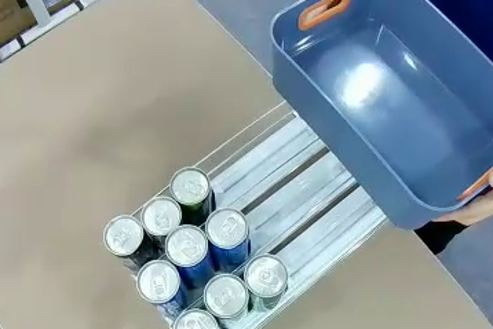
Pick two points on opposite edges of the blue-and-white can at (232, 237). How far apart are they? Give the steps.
Actual span ≈ 4.6 cm
Opposite edges: (211, 243), (249, 234)
Span in pixels = √((249 − 211)² + (243 − 234)²) = 39 px
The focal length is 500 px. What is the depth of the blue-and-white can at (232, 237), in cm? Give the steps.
Distance from the camera = focal length × actual span / span in pixels = 500 × 4.6 / 39 = 59.0 cm
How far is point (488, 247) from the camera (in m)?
1.70
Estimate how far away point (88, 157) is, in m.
0.77
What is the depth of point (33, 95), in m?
0.80
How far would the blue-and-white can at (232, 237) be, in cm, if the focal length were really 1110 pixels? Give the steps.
Distance from the camera = focal length × actual span / span in pixels = 1110 × 4.6 / 39 = 130.9 cm
